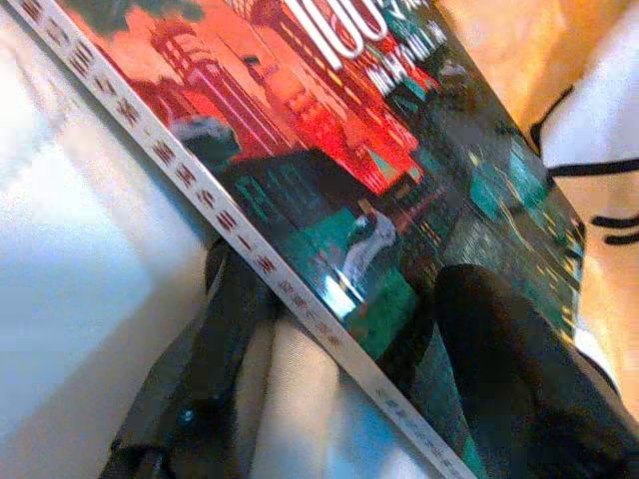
Q: What's the depth to pixel <400, 254>?
A: Roughly 10.1 cm.
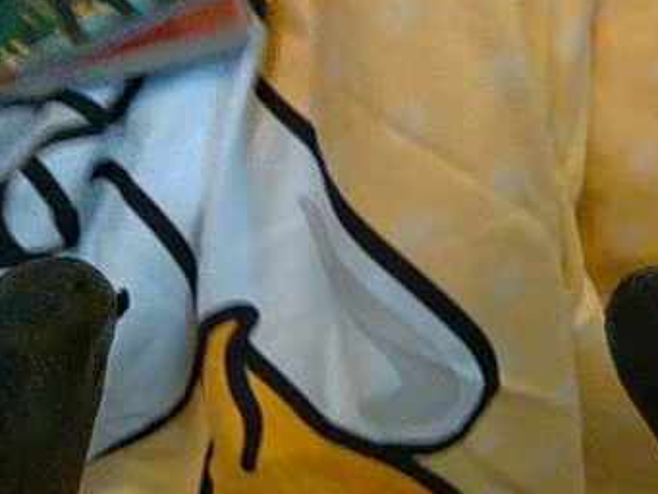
Q: What's the depth to pixel <493, 118>?
A: Roughly 20.9 cm.
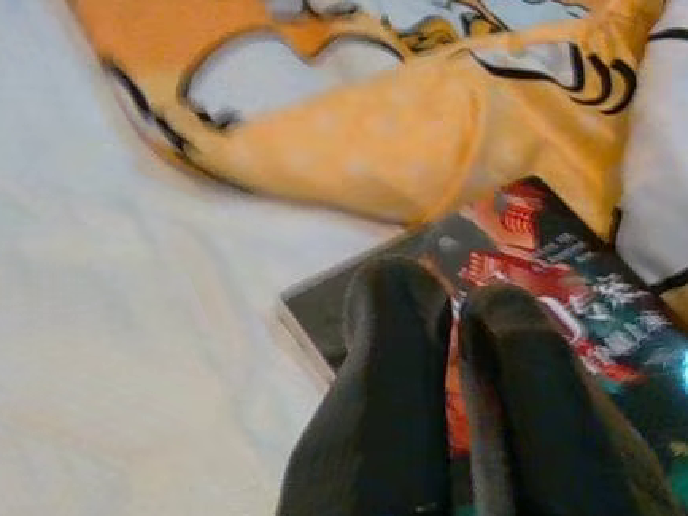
Q: What's the depth to pixel <197, 481>?
A: Roughly 20.4 cm.
